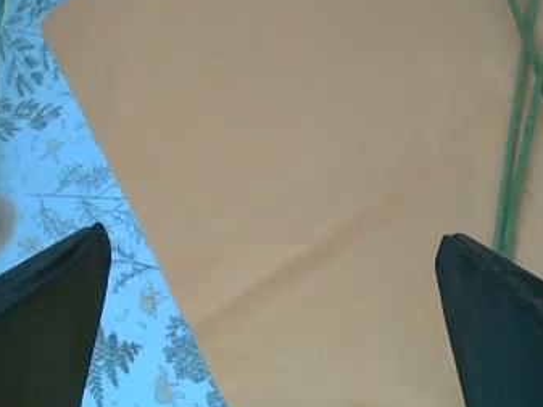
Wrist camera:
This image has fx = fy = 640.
1. depth of the spot at 86,354
(Unit: cm) Answer in JSON.
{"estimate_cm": 13.6}
2. depth of the spot at 105,364
(Unit: cm) Answer in JSON.
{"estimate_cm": 44.2}
3. depth of the spot at 530,245
(Unit: cm) Answer in JSON.
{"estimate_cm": 35.6}
4. depth of the spot at 276,123
(Unit: cm) Answer in JSON.
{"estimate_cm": 42.3}
5. depth of the spot at 364,382
(Unit: cm) Answer in JSON.
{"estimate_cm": 37.8}
6. depth of the spot at 490,354
(Unit: cm) Answer in JSON.
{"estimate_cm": 11.5}
7. Where along the depth axis is the spot at 187,320, counting from the camera (cm)? Answer in JSON.
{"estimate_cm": 42.4}
8. distance from the spot at 530,245 to the spot at 276,123 (cm)? Answer in JSON.
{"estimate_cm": 17.6}
